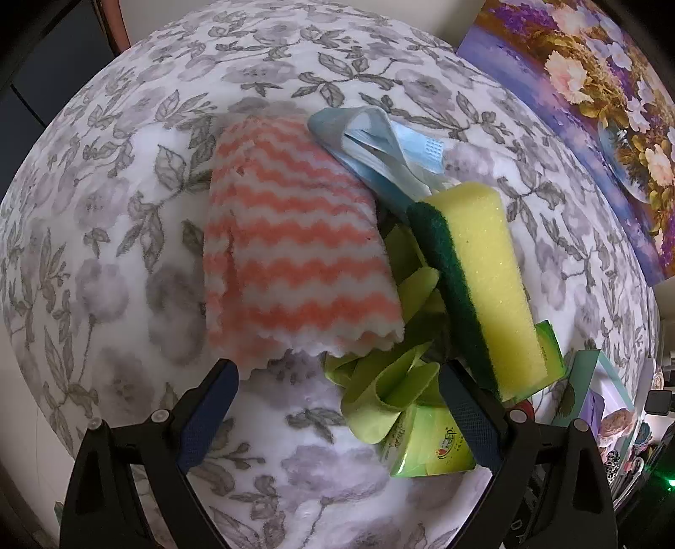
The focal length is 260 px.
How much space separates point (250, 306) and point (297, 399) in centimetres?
6.5

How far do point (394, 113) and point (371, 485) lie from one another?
285 millimetres

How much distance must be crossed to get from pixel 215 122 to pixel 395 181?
0.496 ft

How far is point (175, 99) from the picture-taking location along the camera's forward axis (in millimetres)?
164

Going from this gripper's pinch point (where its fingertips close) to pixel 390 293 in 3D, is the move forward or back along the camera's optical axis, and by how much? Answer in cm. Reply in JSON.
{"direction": "back", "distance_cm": 3.1}

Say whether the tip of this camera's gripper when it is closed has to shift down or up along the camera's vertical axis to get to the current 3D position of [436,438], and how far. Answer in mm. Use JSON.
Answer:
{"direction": "down", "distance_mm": 46}

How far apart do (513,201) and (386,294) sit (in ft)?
0.596

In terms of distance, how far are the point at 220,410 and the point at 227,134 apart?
149mm

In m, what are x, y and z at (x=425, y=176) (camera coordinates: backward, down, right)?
(-0.122, -0.060, 0.047)

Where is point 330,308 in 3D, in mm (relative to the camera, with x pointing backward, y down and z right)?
(-98, 7, -2)

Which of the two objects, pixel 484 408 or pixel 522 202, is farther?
pixel 522 202

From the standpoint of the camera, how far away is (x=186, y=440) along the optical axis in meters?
0.061

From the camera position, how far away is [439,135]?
0.177 meters

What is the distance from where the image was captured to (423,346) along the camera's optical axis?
11.5 centimetres

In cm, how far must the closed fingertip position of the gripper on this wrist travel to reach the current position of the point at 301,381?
2.8

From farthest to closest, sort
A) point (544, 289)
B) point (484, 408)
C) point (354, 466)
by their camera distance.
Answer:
point (544, 289)
point (354, 466)
point (484, 408)

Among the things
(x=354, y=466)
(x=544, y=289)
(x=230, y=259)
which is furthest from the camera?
(x=544, y=289)

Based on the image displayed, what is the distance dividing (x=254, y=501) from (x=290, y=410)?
76mm

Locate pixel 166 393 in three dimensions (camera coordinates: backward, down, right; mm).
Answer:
(-128, 65, -107)

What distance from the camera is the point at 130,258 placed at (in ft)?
0.451

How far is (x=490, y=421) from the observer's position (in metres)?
0.066

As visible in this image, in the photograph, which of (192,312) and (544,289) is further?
(544,289)

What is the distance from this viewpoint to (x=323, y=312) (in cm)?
9.8

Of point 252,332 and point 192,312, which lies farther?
point 192,312

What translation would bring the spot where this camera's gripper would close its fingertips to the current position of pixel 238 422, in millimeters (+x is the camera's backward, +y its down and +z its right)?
(-1, 44, -58)

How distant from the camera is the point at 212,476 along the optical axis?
0.122m

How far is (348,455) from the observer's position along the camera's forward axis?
135 millimetres
